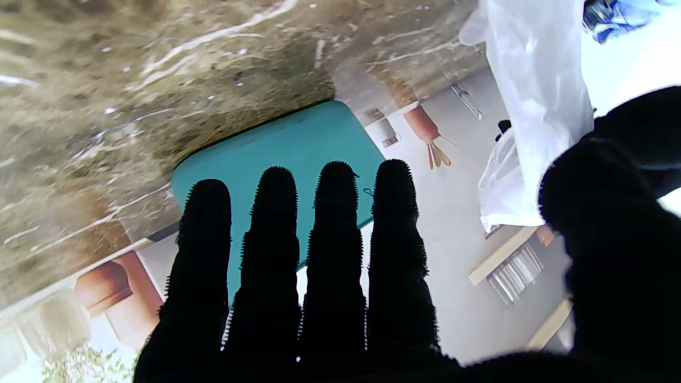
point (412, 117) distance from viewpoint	806 millimetres.
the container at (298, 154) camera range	311 millimetres.
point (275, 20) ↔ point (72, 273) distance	509 millimetres.
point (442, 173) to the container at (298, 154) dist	573 millimetres.
